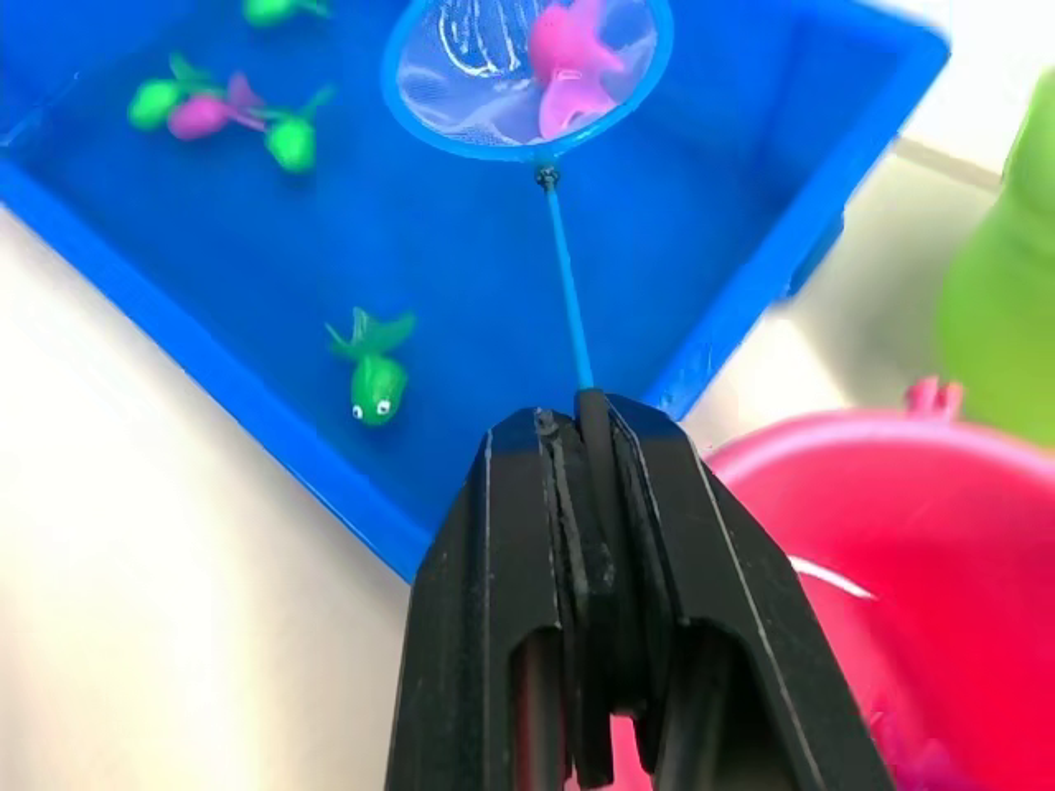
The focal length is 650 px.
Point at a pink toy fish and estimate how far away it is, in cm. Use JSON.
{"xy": [569, 56], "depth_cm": 16.9}
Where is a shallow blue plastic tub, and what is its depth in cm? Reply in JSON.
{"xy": [793, 86], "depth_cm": 20.6}
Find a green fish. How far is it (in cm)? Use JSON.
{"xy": [379, 379], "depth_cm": 21.9}
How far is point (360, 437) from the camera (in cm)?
22.5
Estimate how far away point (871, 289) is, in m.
0.220
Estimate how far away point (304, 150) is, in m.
0.257
